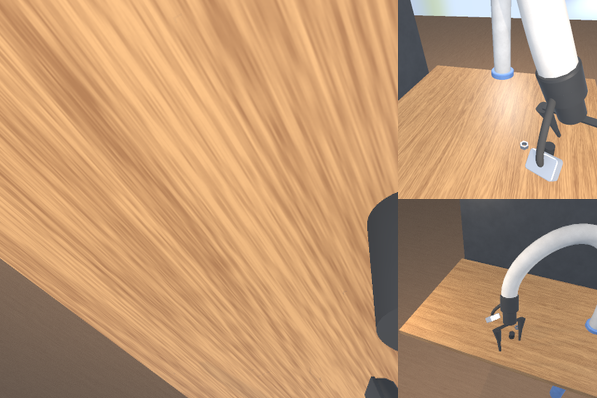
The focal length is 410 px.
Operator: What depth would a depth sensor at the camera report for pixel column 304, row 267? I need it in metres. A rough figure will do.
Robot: 0.13
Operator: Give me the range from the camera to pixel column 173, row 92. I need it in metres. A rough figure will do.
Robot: 0.09
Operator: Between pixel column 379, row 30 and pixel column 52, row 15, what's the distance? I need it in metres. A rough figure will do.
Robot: 0.06
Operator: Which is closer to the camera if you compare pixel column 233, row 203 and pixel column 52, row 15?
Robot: pixel column 52, row 15
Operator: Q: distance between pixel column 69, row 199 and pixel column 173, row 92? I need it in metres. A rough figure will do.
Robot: 0.05
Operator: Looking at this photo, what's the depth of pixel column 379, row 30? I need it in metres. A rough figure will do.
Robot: 0.07
